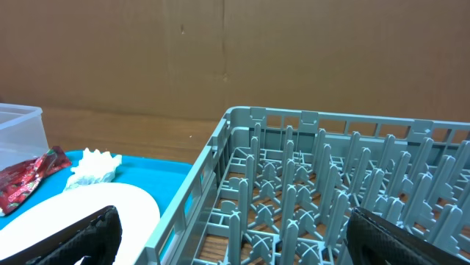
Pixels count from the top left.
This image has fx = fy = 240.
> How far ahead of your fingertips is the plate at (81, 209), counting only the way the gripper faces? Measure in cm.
18.5 centimetres
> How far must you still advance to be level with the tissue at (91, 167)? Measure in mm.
261 millimetres
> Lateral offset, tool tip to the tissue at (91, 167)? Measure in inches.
9.4 inches to the left
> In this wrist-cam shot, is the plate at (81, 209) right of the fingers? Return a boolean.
false
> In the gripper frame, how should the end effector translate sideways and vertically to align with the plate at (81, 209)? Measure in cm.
21.5 centimetres to the left, 16.7 centimetres down
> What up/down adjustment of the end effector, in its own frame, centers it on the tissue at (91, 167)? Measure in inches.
5.8 inches down
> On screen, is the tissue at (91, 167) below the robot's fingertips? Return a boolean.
false
